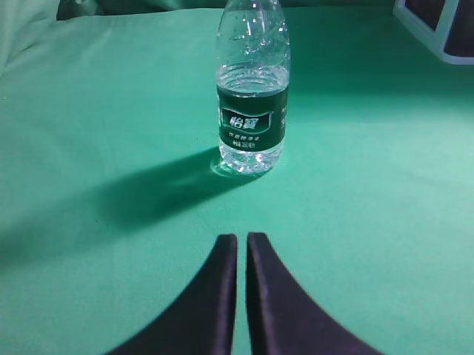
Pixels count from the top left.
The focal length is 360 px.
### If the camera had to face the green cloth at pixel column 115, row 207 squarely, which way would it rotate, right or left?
left

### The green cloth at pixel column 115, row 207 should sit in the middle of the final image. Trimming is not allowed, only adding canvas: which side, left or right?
left

